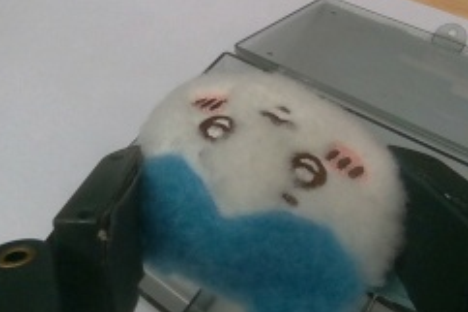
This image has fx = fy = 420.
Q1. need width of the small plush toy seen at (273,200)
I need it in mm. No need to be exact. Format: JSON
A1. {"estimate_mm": 55}

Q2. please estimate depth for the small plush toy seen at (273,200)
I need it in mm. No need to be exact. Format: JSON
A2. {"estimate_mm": 68}

